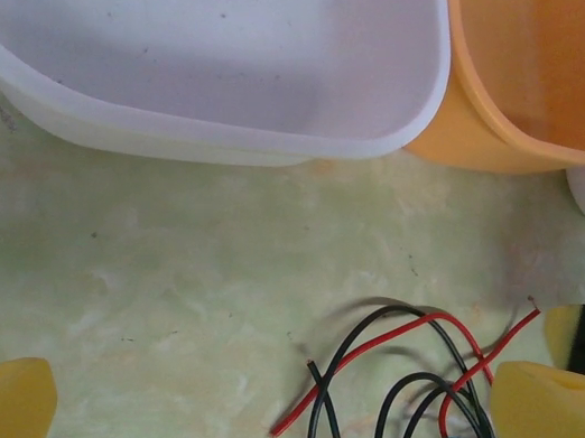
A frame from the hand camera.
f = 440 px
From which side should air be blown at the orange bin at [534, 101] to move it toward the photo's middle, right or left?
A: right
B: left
A

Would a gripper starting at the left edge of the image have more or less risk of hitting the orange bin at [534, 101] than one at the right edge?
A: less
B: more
A

